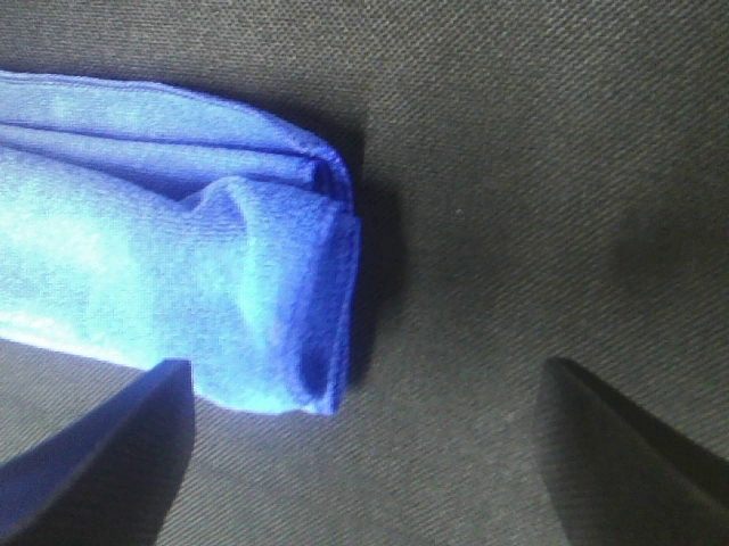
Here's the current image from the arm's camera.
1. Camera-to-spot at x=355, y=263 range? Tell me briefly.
It's 0.163 metres away.
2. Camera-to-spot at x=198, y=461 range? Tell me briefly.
It's 0.195 metres away.
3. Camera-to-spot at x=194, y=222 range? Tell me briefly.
It's 0.165 metres away.
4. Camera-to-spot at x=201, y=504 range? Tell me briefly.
It's 0.197 metres away.
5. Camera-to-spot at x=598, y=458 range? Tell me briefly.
It's 0.094 metres away.
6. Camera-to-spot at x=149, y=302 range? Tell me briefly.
It's 0.170 metres away.
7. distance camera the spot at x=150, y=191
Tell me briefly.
Roughly 0.176 metres.
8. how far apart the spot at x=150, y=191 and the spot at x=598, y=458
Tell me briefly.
Best guess: 0.143 metres.
